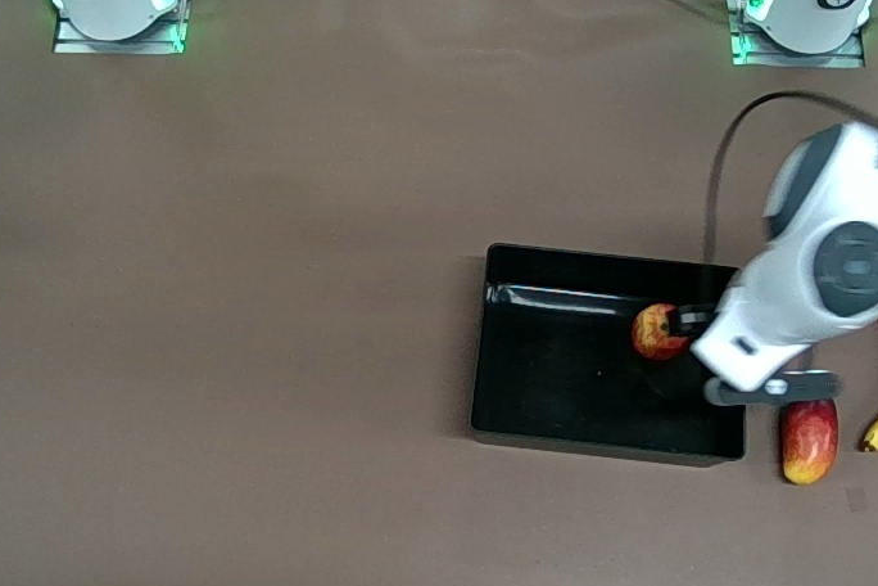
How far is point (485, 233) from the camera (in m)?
1.164
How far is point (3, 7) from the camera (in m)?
1.282
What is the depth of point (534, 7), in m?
1.262
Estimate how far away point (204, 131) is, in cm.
121.4
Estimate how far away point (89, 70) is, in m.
1.250
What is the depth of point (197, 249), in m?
1.155
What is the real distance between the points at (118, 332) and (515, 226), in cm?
55.5
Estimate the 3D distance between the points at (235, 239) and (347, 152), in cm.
20.3
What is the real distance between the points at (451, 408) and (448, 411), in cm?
0.6
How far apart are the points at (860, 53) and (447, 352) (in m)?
0.780
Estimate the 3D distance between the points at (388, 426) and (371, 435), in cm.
2.4
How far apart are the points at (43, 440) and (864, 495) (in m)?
1.039
